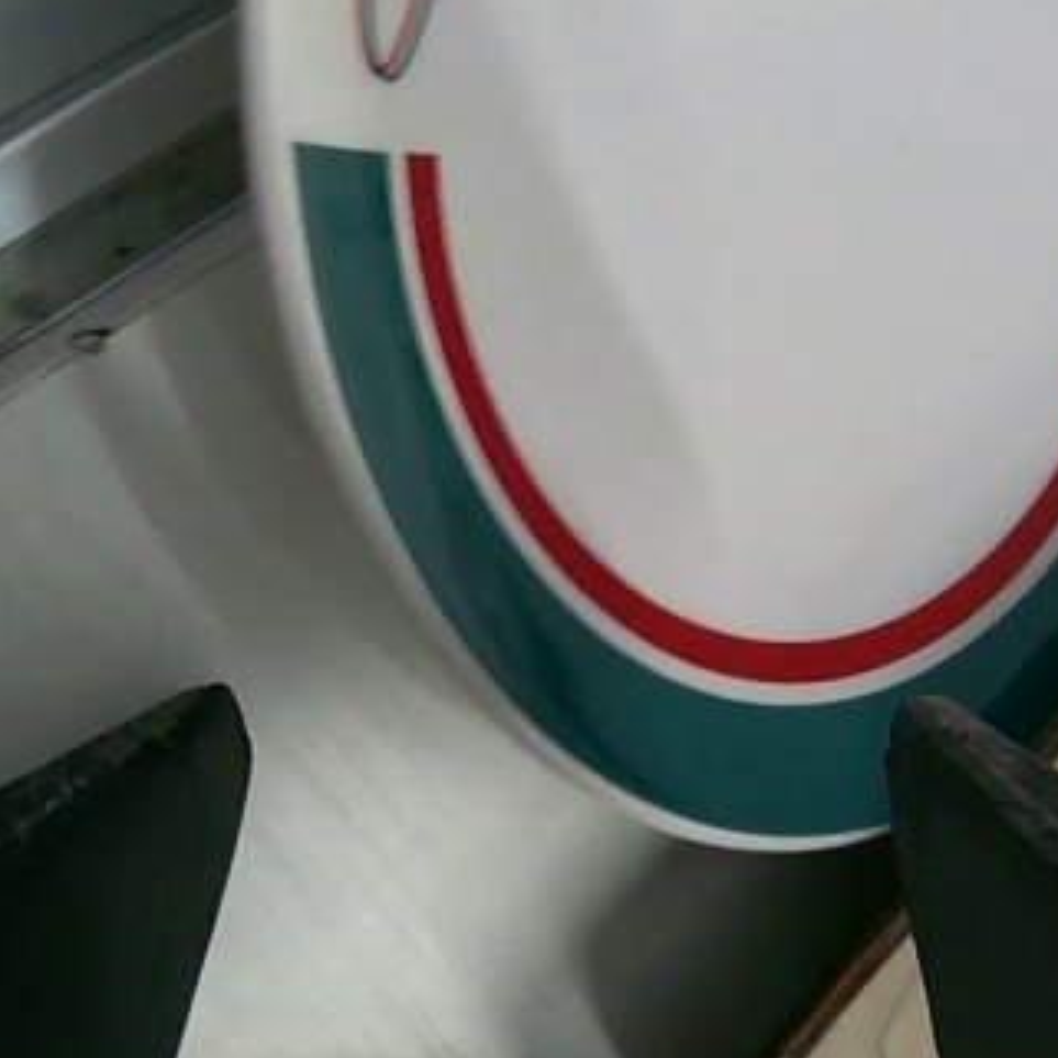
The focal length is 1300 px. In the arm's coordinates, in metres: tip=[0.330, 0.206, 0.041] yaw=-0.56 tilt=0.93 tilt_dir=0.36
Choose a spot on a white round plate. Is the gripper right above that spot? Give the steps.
White round plate: pixel (776, 182)
Where the gripper would land: (552, 720)
Gap right in the picture ≈ 0.053 m
Gap up in the picture ≈ 0.065 m
Picture right, in the arm's axes = (cos(yaw), sin(yaw)) = (cos(-0.56), sin(-0.56)) = (0.847, -0.531)
Picture up, in the arm's axes = (-sin(yaw), cos(yaw)) = (0.531, 0.847)
Move = gap right × picture right + gap up × picture up = 0.053 × (0.847, -0.531) + 0.065 × (0.531, 0.847) = (0.079, 0.027) m
New position = tip + move = (0.330, 0.206) + (0.079, 0.027) = (0.409, 0.233) m
Distance to move = √(0.079² + 0.027²) = 0.083 m
Lined up (within 0.02 m)? 0.083 ≥ 0.02, so no
